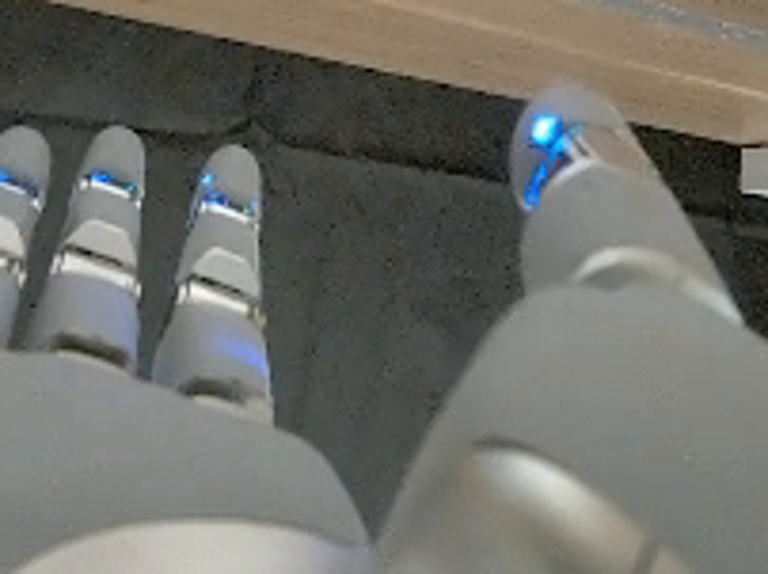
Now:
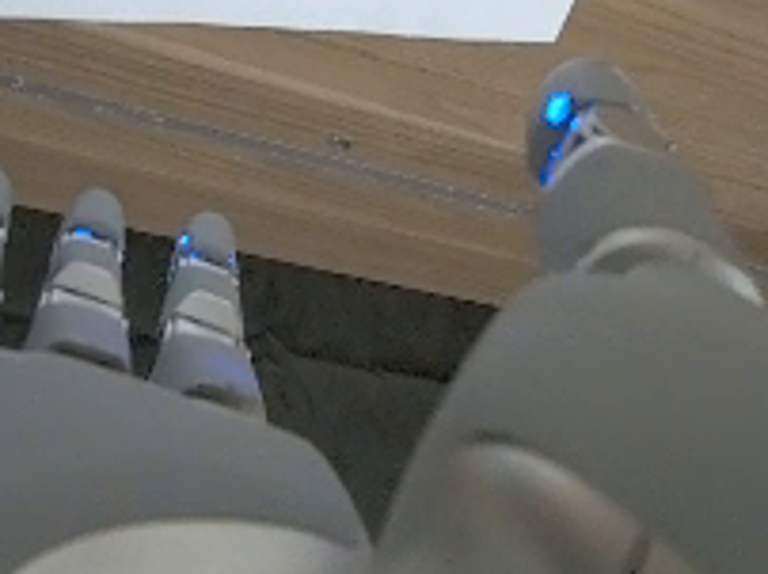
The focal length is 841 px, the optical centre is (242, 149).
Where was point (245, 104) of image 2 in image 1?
out of view
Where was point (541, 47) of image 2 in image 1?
out of view
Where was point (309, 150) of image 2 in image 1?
out of view
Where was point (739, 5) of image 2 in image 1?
out of view
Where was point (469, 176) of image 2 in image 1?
out of view
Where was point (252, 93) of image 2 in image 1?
out of view
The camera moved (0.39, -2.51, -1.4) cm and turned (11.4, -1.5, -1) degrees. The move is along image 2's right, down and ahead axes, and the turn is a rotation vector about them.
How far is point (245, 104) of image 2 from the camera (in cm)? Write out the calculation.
Match in image 1: out of view, so can't triangulate
Depth by eye ≈ 35.8 cm
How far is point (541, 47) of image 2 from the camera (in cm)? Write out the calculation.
Match in image 1: out of view, so can't triangulate
Depth by eye ≈ 27.2 cm
